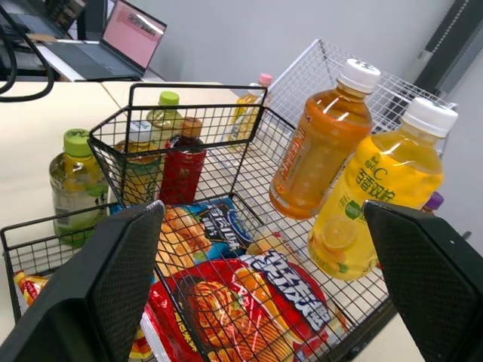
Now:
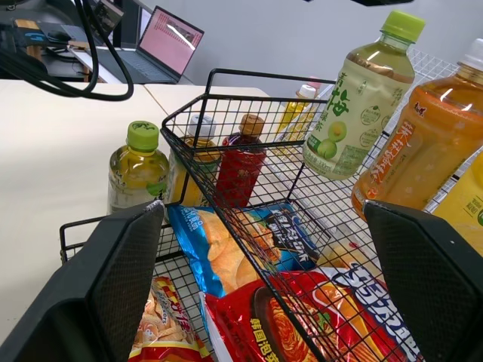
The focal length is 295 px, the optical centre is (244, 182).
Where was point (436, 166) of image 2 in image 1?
[323, 166]
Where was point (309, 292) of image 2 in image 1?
[227, 277]
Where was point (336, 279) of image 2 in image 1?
[253, 265]
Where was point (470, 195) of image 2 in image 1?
[342, 192]
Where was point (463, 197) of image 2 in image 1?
[339, 193]
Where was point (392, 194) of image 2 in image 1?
[294, 188]
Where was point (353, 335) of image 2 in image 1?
[262, 312]
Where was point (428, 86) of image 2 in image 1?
[315, 98]
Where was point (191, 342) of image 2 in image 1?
hidden
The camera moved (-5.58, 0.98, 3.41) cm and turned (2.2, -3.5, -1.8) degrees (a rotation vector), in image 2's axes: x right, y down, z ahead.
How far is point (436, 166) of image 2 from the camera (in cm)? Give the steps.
Same point in image 1: (323, 166)
Lens distortion: small
Corrected for the turn = (323, 166) rotated by (-2.2, 3.5, 1.8) degrees = (343, 180)
Parallax in x = 343 − 436 = -93 px
Pixels from centre = 343 − 244 = 99 px
Depth = (focal length × move right − pixels from centre × move ahead) ÷ parallax = (295 × (-5.58) − 99 × 3.41) ÷ (-93) = (-1646.1 − 337.59) ÷ (-93) = -1983.69 ÷ (-93) = 21.3 cm
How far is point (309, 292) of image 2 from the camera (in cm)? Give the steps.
Same point in image 1: (227, 277)
Lens distortion: small
Corrected for the turn = (227, 277) rotated by (-2.2, 3.5, 1.8) degrees = (242, 289)
Parallax in x = 242 − 309 = -67 px
Pixels from centre = 242 − 244 = -2 px
Depth = (focal length × move right − pixels from centre × move ahead) ÷ parallax = (295 × (-5.58) − (-2) × 3.41) ÷ (-67) = (-1646.1 − (-6.82)) ÷ (-67) = -1639.28 ÷ (-67) = 24.5 cm
